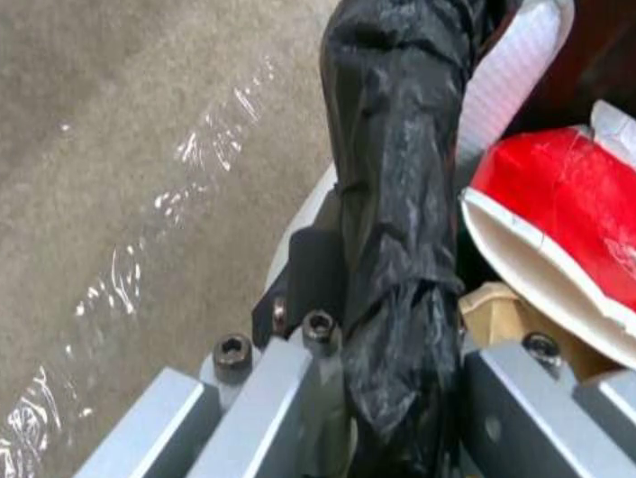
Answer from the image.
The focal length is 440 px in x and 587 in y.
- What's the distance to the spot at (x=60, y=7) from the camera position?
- Roughly 42.1 cm from the viewpoint.
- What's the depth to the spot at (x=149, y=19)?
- Its depth is about 44.8 cm.
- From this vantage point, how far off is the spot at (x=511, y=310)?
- I'd estimate 16.3 cm.
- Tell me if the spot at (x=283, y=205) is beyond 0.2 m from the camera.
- Yes.
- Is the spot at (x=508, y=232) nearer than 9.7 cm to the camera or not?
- No.
